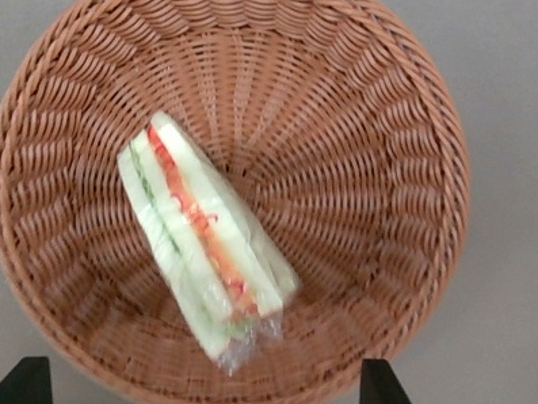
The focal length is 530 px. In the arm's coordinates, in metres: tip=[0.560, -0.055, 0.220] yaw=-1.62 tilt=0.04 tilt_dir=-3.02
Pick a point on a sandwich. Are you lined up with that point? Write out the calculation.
Sandwich: at (206, 239)
Going straight down, the gripper lands at: (222, 256)
Gap right in the image ≈ -0.009 m
Gap up in the image ≈ 0.007 m
Image right, in the arm's axes = (cos(yaw), sin(yaw)) = (cos(-1.62), sin(-1.62)) = (-0.049, -0.999)
Image up, in the arm's axes = (-sin(yaw), cos(yaw)) = (0.999, -0.049)
Move = gap right * image right + gap up * image up = -0.009 * (-0.049, -0.999) + 0.007 * (0.999, -0.049) = (0.007, 0.009) m
Goal = tip + move = (0.560, -0.055) + (0.007, 0.009) = (0.567, -0.046) m
Distance to move = sqrt(0.007^2 + 0.009^2) = 0.011 m
Lined up (within 0.02 m)? 0.011 < 0.02, so yes
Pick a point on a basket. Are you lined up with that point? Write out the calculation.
Basket: at (354, 164)
Going straight down, the gripper lands at: (222, 256)
Gap right in the image ≈ 0.086 m
Gap up in the image ≈ 0.033 m
Image right, in the arm's axes = (cos(yaw), sin(yaw)) = (cos(-1.62), sin(-1.62)) = (-0.049, -0.999)
Image up, in the arm's axes = (-sin(yaw), cos(yaw)) = (0.999, -0.049)
Move = gap right * image right + gap up * image up = 0.086 * (-0.049, -0.999) + 0.033 * (0.999, -0.049) = (0.029, -0.088) m
Goal = tip + move = (0.560, -0.055) + (0.029, -0.088) = (0.589, -0.143) m
Distance to move = sqrt(0.029^2 + (-0.088)^2) = 0.093 m
Lined up (within 0.02 m)? 0.093 >= 0.02, so no
